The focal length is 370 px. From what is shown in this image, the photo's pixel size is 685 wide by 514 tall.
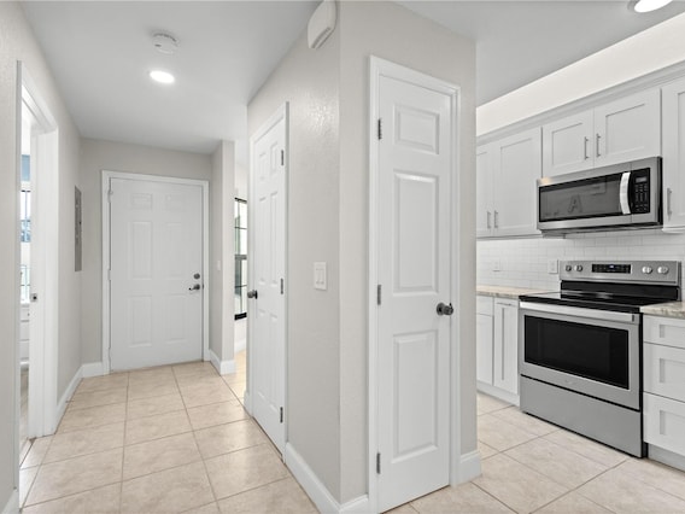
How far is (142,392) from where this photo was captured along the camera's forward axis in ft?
11.3

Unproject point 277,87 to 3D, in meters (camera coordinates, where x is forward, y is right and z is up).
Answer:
(2.46, -0.43, 1.12)

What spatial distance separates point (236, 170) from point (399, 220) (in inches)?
145

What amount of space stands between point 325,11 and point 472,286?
161 centimetres

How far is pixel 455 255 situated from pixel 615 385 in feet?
4.74

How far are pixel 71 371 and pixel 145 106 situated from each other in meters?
2.46

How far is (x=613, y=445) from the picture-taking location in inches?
96.0

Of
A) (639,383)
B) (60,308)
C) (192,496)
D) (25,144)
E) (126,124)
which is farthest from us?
(25,144)

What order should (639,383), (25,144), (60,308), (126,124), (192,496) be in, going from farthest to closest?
(25,144) → (126,124) → (60,308) → (639,383) → (192,496)

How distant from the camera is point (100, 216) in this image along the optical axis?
3.96m

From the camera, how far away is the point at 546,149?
3138mm

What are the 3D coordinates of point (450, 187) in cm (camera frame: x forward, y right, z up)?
(206, 59, 38)

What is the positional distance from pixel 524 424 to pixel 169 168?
14.2ft

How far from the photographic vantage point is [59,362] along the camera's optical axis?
285 cm

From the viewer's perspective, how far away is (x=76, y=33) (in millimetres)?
2125

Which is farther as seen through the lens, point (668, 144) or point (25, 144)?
point (25, 144)

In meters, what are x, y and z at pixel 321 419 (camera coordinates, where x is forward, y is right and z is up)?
(1.88, -0.11, -0.82)

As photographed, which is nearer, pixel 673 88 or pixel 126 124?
pixel 673 88

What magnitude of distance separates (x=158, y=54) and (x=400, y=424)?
261 centimetres

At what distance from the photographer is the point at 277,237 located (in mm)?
2425

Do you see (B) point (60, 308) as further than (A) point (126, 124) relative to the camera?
No

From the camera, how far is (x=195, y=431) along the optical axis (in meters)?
2.69

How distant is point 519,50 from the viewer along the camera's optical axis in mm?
2331
